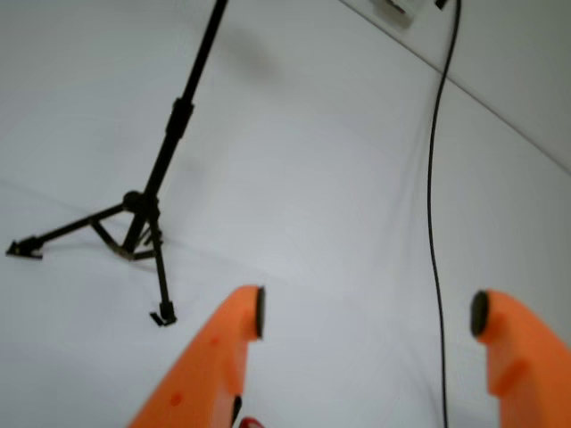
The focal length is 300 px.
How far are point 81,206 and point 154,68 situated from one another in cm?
21.6

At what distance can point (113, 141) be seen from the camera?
41.4cm

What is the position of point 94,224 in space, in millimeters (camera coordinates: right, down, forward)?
(-222, 6, 336)

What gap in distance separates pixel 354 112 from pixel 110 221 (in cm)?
39.6

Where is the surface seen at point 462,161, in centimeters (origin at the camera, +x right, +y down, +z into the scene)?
(28.4, -9.8, 52.0)

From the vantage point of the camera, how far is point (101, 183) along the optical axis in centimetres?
42.6

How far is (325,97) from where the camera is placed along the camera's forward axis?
450 mm

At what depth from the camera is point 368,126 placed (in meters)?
0.475

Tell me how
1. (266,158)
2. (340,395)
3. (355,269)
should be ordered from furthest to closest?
(355,269), (266,158), (340,395)

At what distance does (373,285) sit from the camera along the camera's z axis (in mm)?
572

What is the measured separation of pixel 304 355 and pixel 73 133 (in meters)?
0.425

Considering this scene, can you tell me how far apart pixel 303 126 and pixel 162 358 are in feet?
1.146

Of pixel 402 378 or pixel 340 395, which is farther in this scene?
pixel 402 378

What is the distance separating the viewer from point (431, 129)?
0.496 m

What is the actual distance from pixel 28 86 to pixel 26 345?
327mm

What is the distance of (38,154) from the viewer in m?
0.403

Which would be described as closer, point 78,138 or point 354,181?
point 78,138

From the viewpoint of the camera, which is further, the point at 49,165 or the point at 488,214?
the point at 488,214

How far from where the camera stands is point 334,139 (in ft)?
1.550

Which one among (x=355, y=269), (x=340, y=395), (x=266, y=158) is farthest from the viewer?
(x=355, y=269)

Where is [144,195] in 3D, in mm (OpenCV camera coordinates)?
(-169, -26, 342)

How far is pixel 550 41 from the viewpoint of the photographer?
486 millimetres

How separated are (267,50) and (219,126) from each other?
0.121 m
